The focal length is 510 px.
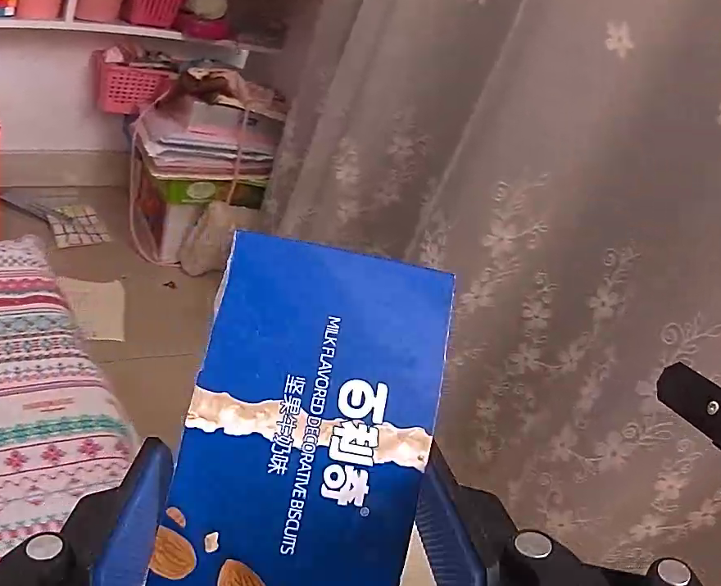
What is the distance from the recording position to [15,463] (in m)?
0.274

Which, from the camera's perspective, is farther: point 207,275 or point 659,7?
point 207,275

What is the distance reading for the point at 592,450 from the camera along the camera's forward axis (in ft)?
1.402

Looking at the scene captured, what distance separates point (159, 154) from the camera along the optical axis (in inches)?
32.03

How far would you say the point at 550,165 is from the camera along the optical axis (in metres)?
0.477

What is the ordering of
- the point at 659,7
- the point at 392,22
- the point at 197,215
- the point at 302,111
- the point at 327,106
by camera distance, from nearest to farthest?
1. the point at 659,7
2. the point at 392,22
3. the point at 327,106
4. the point at 302,111
5. the point at 197,215

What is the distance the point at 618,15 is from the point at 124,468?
23.09 inches

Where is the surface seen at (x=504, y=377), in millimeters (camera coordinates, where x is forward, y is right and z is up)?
(598, 179, -101)

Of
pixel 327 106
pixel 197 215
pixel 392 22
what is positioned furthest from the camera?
pixel 197 215

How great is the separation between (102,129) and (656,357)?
4.039 ft

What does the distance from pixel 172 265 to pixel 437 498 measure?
99.3cm

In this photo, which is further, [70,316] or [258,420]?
[70,316]

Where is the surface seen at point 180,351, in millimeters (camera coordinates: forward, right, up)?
(810, -302, -97)

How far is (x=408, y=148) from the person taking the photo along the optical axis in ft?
2.203

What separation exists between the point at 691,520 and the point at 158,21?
1.188 meters

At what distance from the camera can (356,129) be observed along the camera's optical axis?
0.666 m

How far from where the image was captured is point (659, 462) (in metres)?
0.377

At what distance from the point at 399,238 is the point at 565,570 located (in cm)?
66.5

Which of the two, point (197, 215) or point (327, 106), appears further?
point (197, 215)

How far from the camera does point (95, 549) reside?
0.214 ft

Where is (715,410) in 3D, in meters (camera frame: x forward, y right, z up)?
(0.153, 0.137, -0.041)

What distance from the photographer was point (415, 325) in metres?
0.120

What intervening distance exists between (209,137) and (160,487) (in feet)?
2.845
